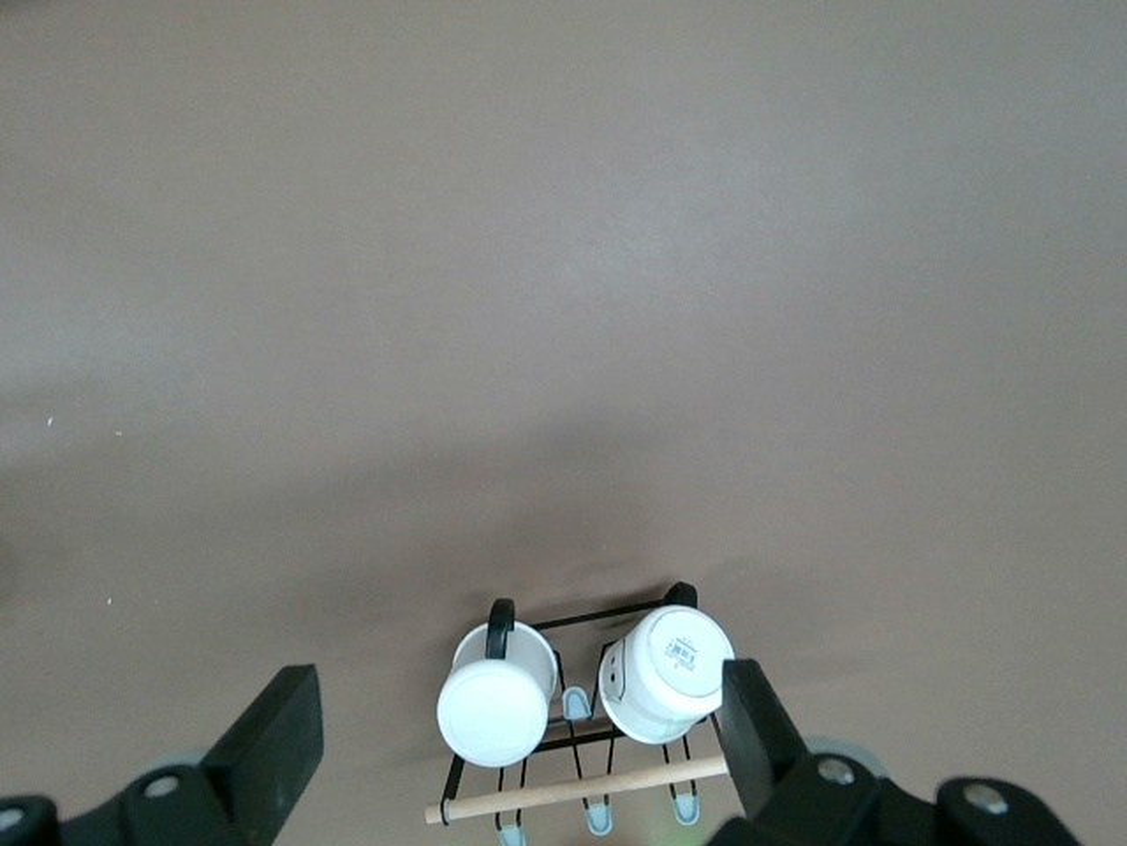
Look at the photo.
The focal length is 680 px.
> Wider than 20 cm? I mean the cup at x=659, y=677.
Nope
